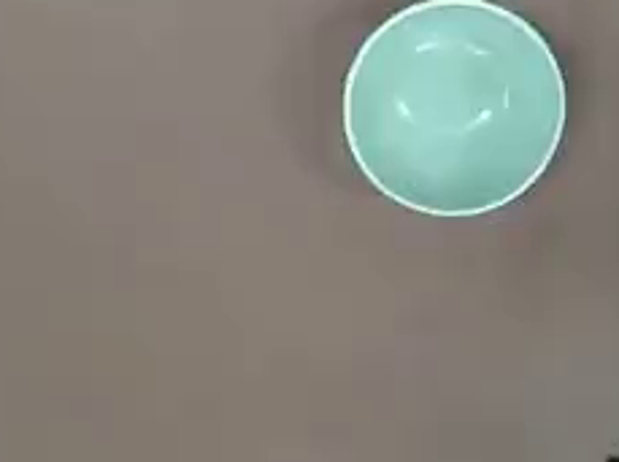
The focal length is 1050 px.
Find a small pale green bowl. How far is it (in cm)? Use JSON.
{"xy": [455, 93], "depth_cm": 61.0}
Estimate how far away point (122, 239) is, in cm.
64.2
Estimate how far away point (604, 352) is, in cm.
65.6
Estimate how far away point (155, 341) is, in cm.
65.4
